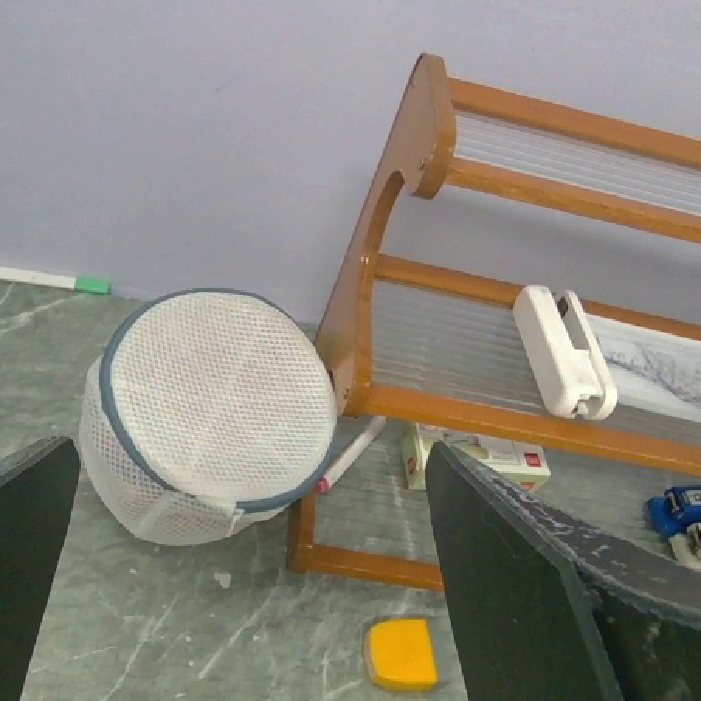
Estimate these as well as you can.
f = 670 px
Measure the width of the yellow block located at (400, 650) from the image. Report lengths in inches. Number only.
1.8
